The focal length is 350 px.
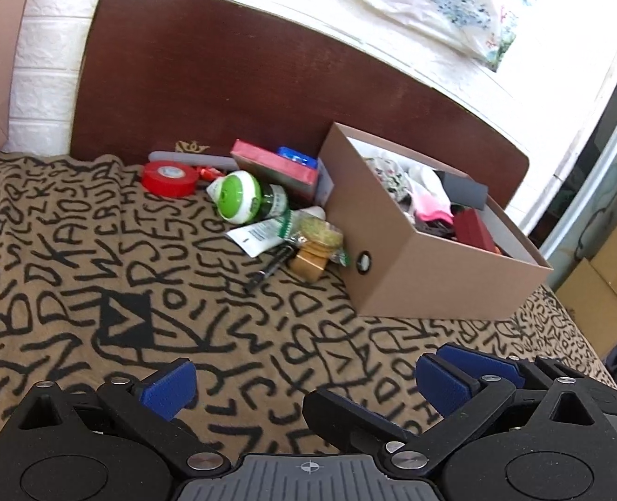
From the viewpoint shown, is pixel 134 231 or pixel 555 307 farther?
pixel 555 307

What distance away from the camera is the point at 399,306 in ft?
1.23

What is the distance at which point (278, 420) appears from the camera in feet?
0.74

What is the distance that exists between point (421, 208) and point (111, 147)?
430 millimetres

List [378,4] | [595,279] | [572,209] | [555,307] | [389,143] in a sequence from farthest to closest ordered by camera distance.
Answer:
[595,279] → [572,209] → [555,307] → [389,143] → [378,4]

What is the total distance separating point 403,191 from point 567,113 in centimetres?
68.0

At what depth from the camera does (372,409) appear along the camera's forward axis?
26.6 centimetres

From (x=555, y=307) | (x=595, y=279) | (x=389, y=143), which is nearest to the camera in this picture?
(x=389, y=143)

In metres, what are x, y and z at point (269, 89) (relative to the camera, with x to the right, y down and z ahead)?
(-0.053, -0.224, 0.445)

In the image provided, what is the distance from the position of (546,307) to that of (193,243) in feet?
2.32

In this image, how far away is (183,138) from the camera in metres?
0.45

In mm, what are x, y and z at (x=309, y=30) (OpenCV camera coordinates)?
(2, -300, 405)

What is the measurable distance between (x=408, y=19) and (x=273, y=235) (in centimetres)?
38.9

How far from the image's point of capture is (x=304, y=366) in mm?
277

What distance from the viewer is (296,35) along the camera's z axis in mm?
405

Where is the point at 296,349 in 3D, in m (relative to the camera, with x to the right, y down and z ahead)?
(-0.011, 0.084, 0.289)

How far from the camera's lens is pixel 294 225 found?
14.94 inches

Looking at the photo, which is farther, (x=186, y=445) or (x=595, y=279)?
(x=595, y=279)

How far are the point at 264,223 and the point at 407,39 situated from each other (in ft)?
1.24

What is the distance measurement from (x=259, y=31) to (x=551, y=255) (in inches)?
46.52

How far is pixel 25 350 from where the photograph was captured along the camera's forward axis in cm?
17.9

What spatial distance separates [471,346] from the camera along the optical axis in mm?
400

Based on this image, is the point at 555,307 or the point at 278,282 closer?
the point at 278,282
